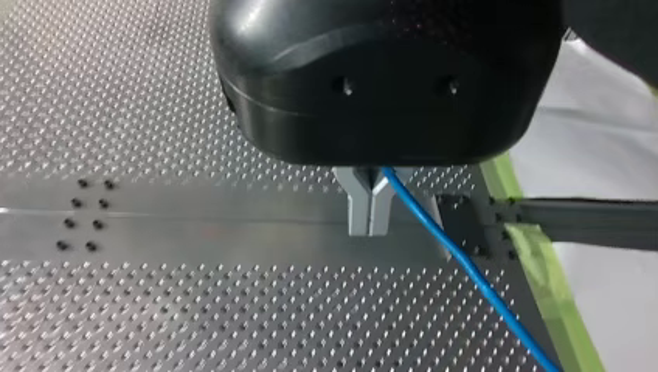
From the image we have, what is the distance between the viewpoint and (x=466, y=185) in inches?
26.32

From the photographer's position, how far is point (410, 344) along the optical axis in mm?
508

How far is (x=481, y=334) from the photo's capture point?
52.8 cm

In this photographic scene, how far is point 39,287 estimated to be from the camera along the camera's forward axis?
0.484 meters

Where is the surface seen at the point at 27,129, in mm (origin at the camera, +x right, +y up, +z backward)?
(-398, 92, -612)

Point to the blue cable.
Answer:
(458,259)

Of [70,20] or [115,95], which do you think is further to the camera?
[70,20]

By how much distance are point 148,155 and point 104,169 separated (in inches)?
2.14

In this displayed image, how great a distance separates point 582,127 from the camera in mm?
796

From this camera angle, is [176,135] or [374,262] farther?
[176,135]

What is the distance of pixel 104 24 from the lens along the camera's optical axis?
776mm

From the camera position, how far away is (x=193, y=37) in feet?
2.585

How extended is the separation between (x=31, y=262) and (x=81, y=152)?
0.536 ft

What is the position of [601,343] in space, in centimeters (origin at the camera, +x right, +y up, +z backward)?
(30.6, -16.4, -54.2)

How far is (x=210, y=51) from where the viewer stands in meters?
0.771

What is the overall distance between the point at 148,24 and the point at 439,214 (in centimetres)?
57.7

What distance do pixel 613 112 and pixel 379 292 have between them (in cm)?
59.7

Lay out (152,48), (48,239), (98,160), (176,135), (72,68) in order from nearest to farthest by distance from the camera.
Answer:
(48,239), (98,160), (176,135), (72,68), (152,48)
